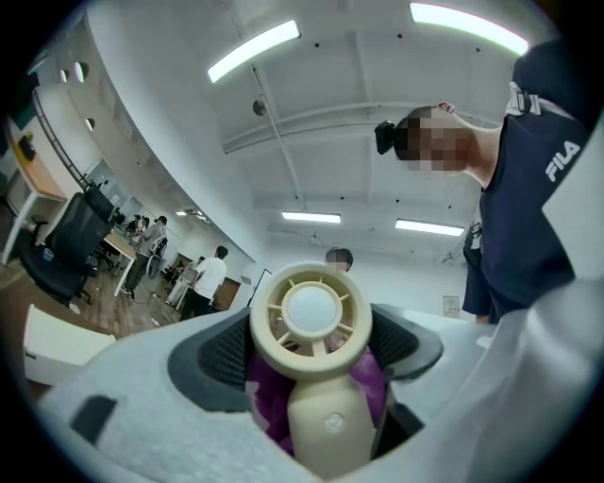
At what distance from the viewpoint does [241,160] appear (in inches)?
112.29

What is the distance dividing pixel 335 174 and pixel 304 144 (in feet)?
2.550

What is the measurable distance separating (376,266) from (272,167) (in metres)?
3.277

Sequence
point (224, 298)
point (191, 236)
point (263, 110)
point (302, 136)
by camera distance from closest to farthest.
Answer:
point (263, 110), point (302, 136), point (224, 298), point (191, 236)

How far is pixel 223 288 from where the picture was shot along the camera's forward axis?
3.994 metres

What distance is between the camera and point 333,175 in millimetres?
2565

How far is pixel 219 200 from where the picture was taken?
2716mm

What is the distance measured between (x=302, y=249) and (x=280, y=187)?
1.836 metres

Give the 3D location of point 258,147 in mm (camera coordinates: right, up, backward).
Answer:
(-932, 1732, -2361)

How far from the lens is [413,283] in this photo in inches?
108.78

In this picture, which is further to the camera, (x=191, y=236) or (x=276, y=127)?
(x=191, y=236)

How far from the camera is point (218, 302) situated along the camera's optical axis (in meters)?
3.737

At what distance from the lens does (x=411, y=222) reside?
201.3 centimetres

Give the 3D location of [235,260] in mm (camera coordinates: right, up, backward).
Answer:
(-2370, -732, -4395)

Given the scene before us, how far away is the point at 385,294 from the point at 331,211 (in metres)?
2.237

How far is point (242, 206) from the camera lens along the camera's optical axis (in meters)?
3.321

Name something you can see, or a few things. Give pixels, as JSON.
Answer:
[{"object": "round grille", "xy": [309, 319]}]

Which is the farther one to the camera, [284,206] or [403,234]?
[284,206]
